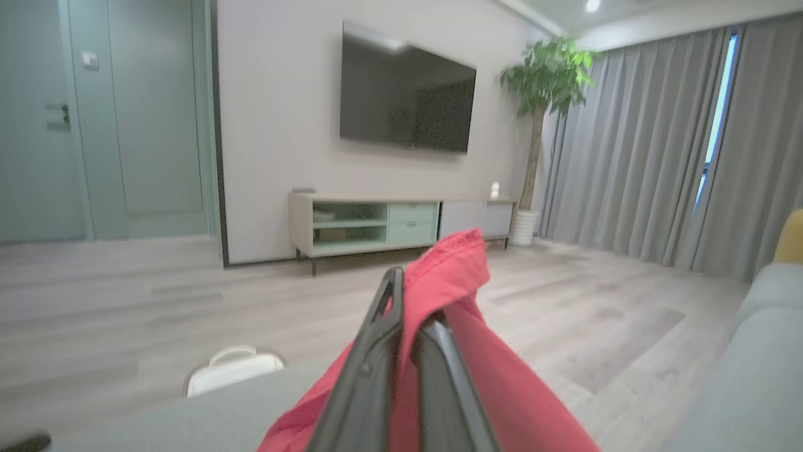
**The white basket or the low cabinet: which one is nearer the camera? Answer in JSON.**
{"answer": "white basket"}

**What distance separates the potted plant from the camera in m? Answer in JSON.**
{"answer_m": 2.61}

**Estimate how far from the lens the TV is. (in m) Answer in JSON.**
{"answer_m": 2.27}

**How broad is the TV in m? Answer in JSON.**
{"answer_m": 0.71}

